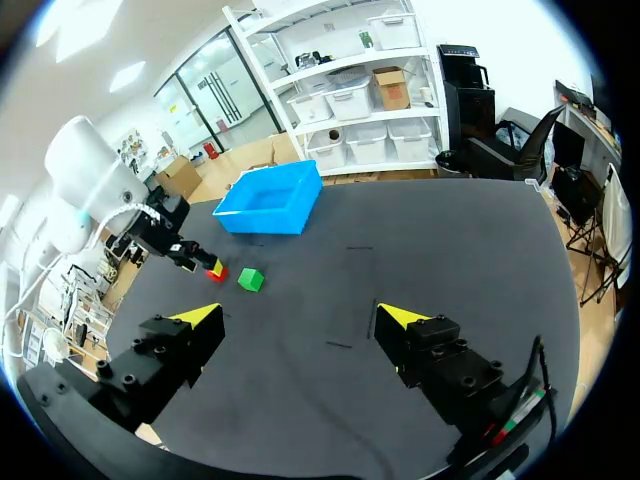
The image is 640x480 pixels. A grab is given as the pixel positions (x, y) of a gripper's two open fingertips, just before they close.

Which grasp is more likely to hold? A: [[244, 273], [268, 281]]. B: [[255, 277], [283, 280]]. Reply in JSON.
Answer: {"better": "A", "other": "finger_hits_object"}

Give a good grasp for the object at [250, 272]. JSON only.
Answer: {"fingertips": [[247, 296], [264, 270]]}

